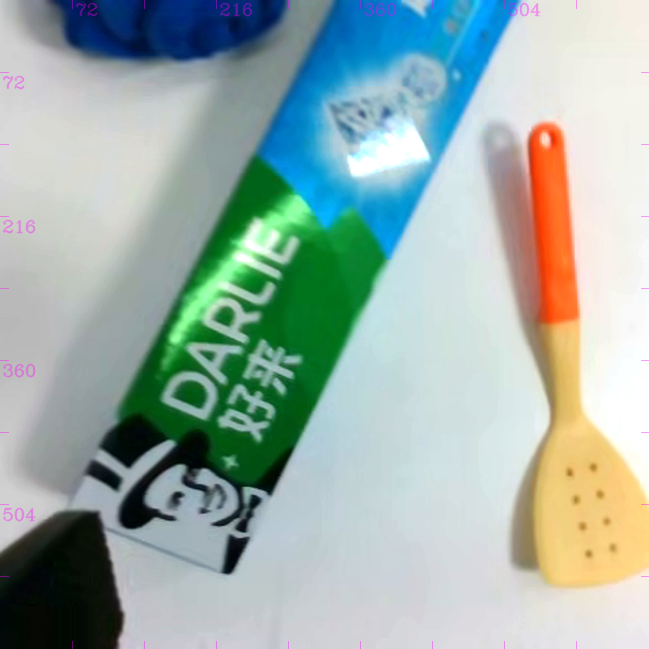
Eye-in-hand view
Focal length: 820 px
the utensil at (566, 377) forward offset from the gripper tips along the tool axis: 6.9 in
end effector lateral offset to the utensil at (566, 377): 2.2 in right
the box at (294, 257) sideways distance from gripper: 1.5 in left
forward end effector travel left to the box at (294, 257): 5.5 in
